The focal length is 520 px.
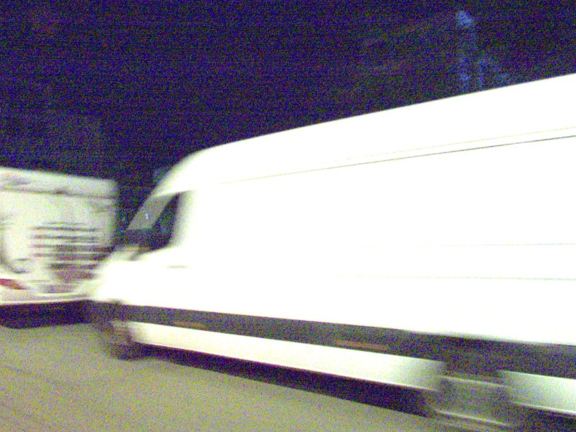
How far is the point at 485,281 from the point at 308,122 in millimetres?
2131

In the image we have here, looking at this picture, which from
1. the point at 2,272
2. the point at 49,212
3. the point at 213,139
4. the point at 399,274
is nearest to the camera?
the point at 399,274

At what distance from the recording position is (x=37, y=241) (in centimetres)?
828

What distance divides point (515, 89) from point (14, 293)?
7.82 meters

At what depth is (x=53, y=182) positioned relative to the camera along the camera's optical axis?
351 inches

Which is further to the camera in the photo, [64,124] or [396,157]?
[64,124]

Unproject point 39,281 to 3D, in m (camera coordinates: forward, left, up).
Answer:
(8.59, 4.33, -1.10)

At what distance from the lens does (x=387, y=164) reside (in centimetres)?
438

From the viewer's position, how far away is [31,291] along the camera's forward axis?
8.39 meters

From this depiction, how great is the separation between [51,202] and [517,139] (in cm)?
755

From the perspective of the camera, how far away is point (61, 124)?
55868mm

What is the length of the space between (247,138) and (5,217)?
16.9 feet

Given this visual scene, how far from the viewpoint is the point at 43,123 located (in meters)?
54.3

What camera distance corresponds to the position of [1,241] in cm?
814

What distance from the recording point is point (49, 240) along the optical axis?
8.74 metres

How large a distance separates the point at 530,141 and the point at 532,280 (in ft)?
3.08

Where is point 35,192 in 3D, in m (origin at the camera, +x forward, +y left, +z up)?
(8.63, 4.38, 0.40)

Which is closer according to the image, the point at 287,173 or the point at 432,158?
the point at 432,158

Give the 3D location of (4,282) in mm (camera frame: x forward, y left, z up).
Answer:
(8067, 4664, -1062)

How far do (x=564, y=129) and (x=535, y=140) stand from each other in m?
0.18

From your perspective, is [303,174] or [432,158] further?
[303,174]

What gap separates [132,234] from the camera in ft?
19.8

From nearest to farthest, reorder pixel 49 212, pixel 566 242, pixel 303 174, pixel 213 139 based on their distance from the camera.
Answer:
pixel 566 242 → pixel 303 174 → pixel 213 139 → pixel 49 212
